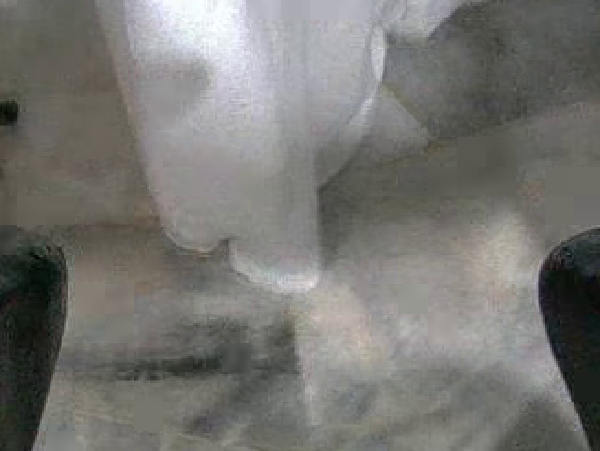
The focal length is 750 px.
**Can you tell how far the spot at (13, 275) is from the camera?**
The spot at (13, 275) sits 80 millimetres from the camera.

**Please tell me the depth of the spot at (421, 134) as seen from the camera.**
The z-distance from the camera to the spot at (421, 134) is 773 millimetres.

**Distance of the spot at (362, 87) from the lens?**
The spot at (362, 87) appears at a camera distance of 644 millimetres.

